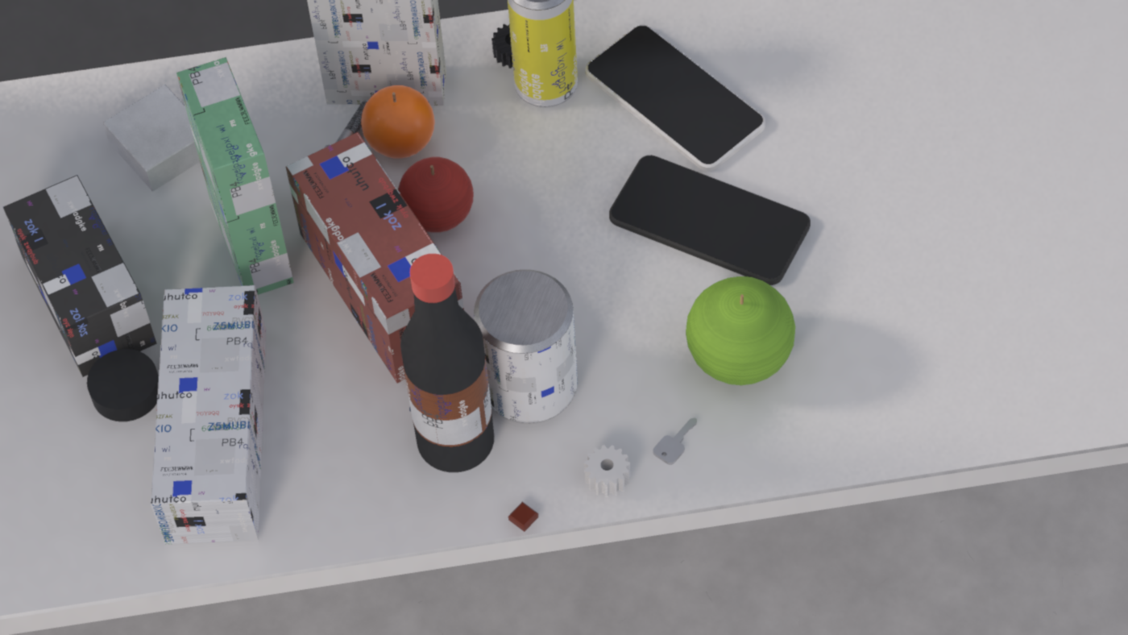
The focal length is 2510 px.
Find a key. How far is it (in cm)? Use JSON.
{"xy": [673, 444], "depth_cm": 191.1}
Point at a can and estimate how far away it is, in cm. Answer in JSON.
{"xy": [528, 345], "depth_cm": 183.8}
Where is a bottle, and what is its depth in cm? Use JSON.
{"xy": [445, 372], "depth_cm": 179.0}
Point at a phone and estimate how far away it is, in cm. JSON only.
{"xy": [675, 97], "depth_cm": 208.5}
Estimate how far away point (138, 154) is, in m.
2.05
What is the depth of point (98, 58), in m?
2.46
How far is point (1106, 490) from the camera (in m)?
2.66
